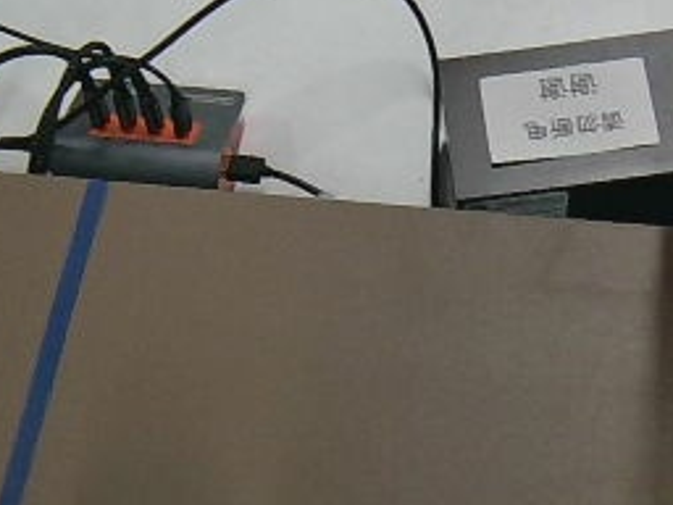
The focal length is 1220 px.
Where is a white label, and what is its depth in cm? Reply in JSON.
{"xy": [571, 111], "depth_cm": 58.1}
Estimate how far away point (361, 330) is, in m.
0.511
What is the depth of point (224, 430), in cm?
50.0
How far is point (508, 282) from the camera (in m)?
0.514
